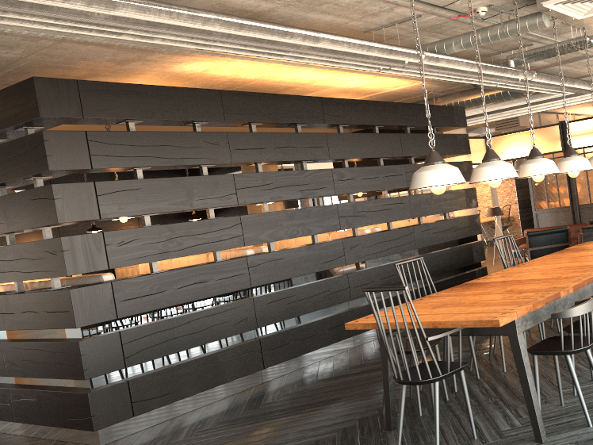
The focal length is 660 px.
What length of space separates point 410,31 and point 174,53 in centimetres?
210

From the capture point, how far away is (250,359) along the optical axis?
6.52m

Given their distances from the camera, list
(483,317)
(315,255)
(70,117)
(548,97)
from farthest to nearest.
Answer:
(548,97)
(315,255)
(70,117)
(483,317)

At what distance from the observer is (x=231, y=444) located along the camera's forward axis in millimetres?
4967

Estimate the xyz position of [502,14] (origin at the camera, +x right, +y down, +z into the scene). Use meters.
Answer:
(1.81, -1.93, 5.87)

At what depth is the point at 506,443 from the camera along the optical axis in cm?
370

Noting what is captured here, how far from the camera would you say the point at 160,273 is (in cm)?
606

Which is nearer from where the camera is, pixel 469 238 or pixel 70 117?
pixel 70 117

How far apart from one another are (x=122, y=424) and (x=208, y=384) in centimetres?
72

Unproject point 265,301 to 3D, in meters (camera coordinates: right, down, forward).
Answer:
(-0.26, 0.75, 6.69)

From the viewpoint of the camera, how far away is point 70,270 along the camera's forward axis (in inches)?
222

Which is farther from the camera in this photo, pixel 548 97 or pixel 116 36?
pixel 548 97

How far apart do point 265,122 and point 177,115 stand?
2.97ft

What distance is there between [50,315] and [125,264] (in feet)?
2.02

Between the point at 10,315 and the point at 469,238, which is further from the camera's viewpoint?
the point at 469,238

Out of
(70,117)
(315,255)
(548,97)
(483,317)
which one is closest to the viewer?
(483,317)

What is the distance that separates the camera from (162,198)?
6137mm

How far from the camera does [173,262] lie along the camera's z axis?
7874 mm

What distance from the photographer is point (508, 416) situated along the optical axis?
4.14 metres

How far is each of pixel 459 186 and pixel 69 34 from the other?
935 cm

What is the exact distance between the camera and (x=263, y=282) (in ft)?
22.0

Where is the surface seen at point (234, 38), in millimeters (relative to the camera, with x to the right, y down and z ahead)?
(-383, -1216, 4758)

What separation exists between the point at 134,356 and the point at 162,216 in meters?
7.14
